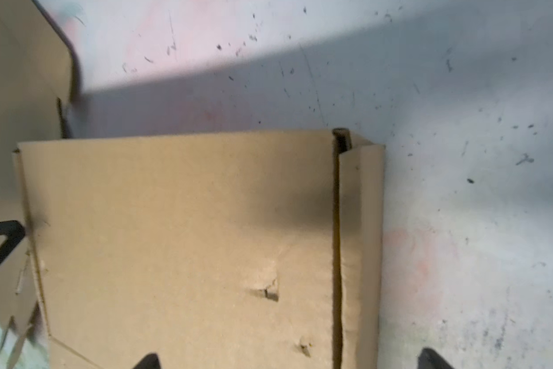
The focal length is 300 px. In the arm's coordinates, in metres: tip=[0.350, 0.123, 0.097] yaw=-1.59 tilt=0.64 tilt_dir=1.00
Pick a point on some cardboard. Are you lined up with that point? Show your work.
Cardboard: pixel (205, 244)
Spot straight below the gripper: (326, 317)
Offset right in the image ≈ -0.064 m
Offset up in the image ≈ 0.019 m
Image right, in the arm's axes = (cos(yaw), sin(yaw)) = (cos(-1.59), sin(-1.59)) = (-0.019, -1.000)
Image up, in the arm's axes = (-sin(yaw), cos(yaw)) = (1.000, -0.019)
Move = offset right · image right + offset up · image up = -0.064 · (-0.019, -1.000) + 0.019 · (1.000, -0.019) = (0.020, 0.064) m
Target = tip + move = (0.350, 0.123) + (0.020, 0.064) = (0.370, 0.187) m
Length of the move = √(0.020² + 0.064²) = 0.067 m
Lined up (within 0.02 m)? 0.067 ≥ 0.02, so no
